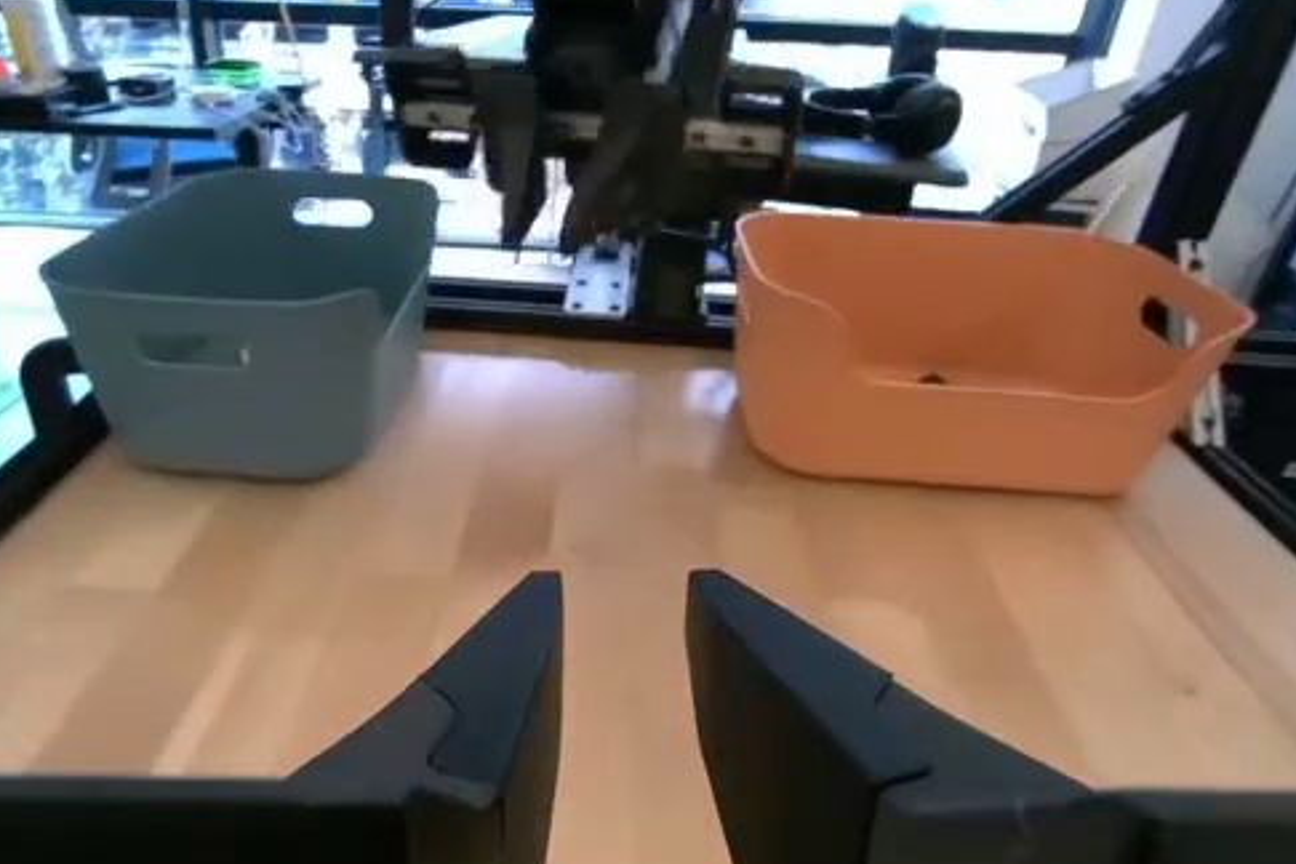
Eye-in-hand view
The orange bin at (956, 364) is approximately 26.1 centimeters in width.
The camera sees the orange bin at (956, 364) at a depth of 64.7 centimeters.
